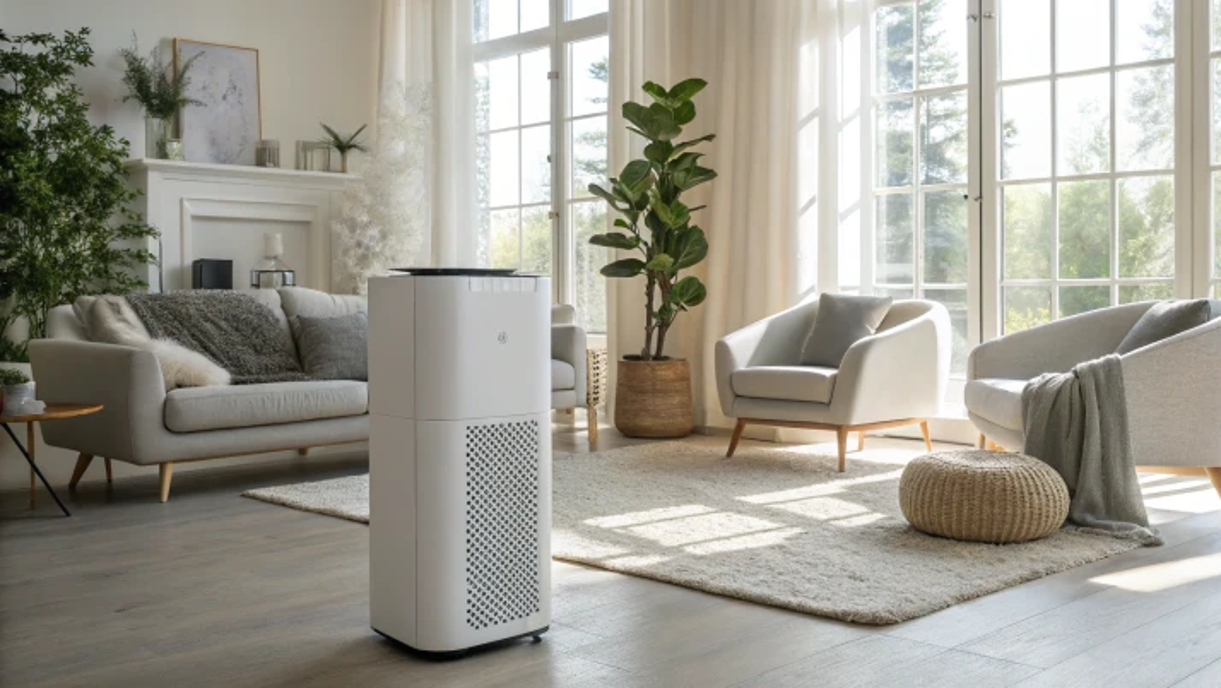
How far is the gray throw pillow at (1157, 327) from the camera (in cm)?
409.8
